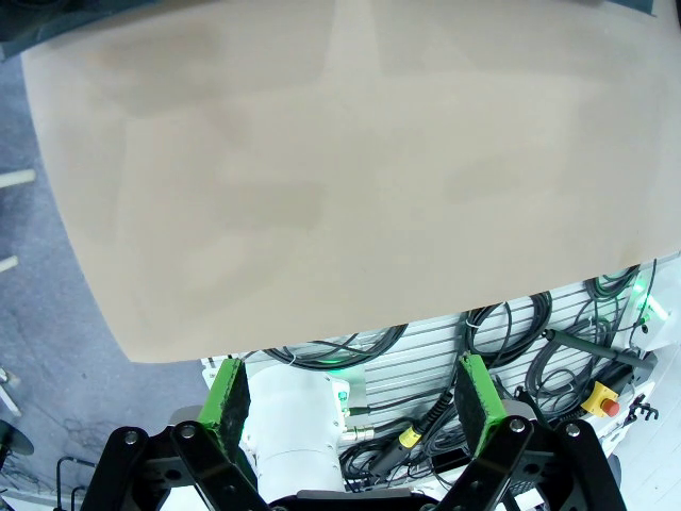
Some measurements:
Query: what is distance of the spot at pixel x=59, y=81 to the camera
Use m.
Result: around 0.205 metres
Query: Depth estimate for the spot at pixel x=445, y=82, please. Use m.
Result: around 0.260 metres
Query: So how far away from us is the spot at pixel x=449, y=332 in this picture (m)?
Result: around 0.585 metres
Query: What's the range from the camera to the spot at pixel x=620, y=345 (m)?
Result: around 0.721 metres
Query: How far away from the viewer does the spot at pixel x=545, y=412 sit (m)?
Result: around 0.788 metres
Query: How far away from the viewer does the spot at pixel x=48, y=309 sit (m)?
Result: around 1.243 metres
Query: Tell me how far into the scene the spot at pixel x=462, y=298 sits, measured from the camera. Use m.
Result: around 0.367 metres
